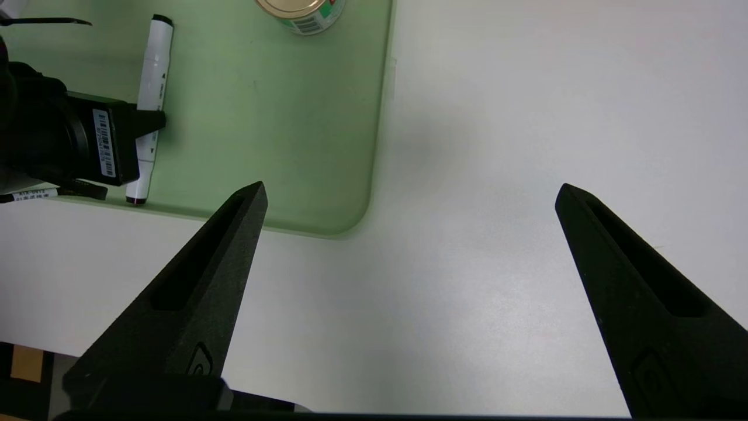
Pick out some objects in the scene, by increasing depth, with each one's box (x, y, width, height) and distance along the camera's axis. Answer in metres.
green tray: [2, 0, 390, 236]; 0.300 m
white marker: [126, 15, 47, 190]; 0.307 m

